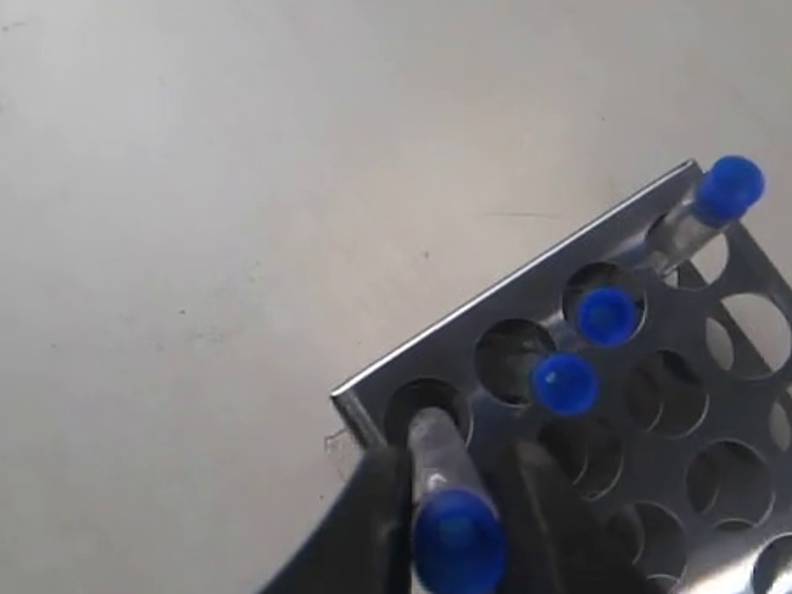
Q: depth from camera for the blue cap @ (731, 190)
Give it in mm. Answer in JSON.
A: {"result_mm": 180}
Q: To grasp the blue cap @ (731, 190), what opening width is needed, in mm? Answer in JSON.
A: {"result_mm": 11}
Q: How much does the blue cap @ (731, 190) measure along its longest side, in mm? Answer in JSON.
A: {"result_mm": 16}
